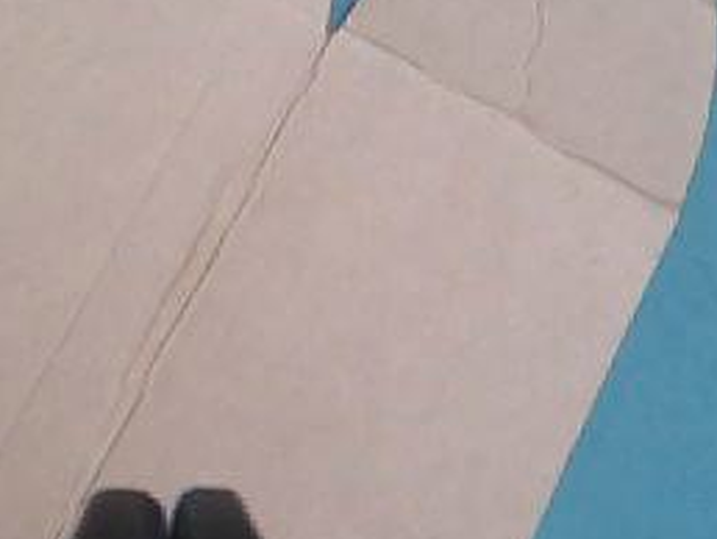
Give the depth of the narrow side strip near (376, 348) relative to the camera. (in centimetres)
34.0cm

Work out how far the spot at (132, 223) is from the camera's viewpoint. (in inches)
12.9in

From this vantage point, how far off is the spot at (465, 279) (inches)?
13.8in

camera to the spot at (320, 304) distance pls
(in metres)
0.338m

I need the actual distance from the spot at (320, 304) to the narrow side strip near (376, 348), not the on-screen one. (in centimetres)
1.7cm

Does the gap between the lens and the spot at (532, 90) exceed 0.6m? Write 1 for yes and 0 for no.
0

